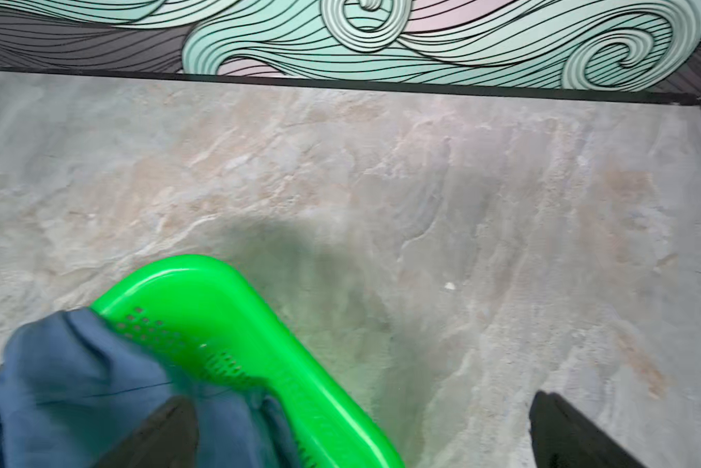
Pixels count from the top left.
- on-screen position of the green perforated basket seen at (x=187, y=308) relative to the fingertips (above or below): above
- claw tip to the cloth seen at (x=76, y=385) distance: 214 mm
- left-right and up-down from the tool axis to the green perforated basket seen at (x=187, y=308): left: 133 mm and down: 95 mm
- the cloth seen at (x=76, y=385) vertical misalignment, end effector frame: down: 96 mm
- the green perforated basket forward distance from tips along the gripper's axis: 148 mm
